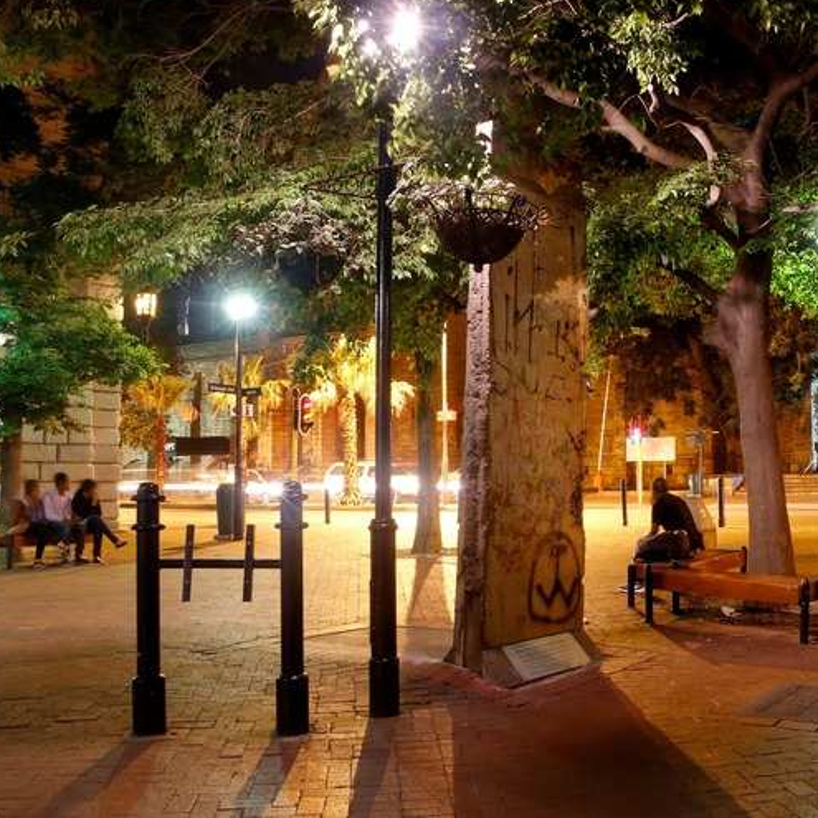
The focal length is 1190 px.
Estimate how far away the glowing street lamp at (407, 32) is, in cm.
814.8
